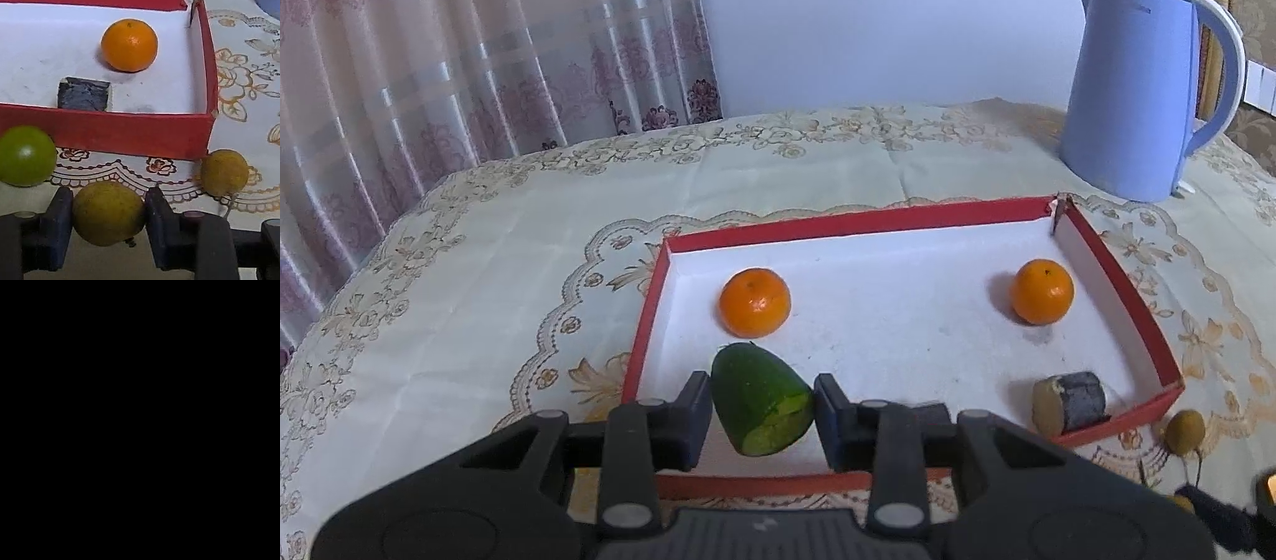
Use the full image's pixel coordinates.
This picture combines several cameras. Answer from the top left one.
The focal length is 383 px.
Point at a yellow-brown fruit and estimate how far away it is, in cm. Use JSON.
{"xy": [110, 213], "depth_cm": 12.4}
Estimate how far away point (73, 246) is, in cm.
17.5
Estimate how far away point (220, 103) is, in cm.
27.6
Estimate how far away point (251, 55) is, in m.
0.339
